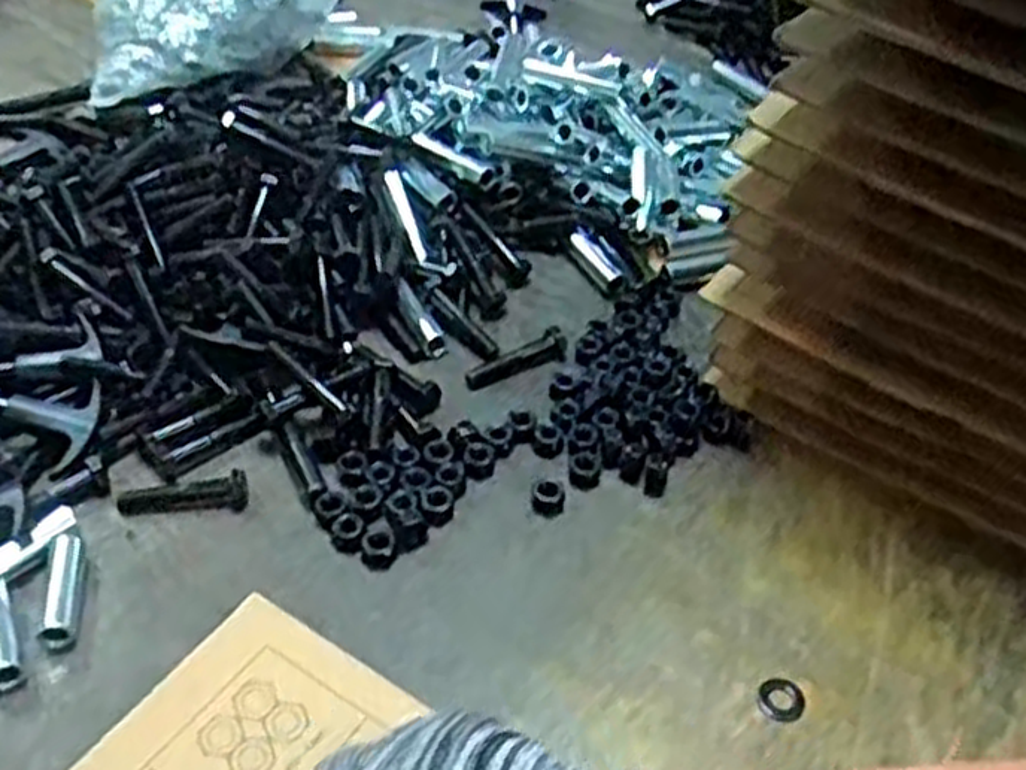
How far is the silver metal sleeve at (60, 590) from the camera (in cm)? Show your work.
Edges: (71, 529), (59, 651)
Physical span ≈ 5.4 cm
Apparent span = √((71 − 59)² + (651 − 529)²) = 123 px
Focal length ≈ 1070 px
Depth = focal length × physical span ÷ apparent span = 1070 × 5.4 ÷ 123 = 47.0 cm
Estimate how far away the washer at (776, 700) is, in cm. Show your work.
Edges: (757, 701), (806, 701)
Physical span ≈ 2.0 cm
Apparent span = 806 − 757 = 49 px
Depth = focal length × physical span ÷ apparent span = 1070 × 2.0 ÷ 49 = 43.7 cm
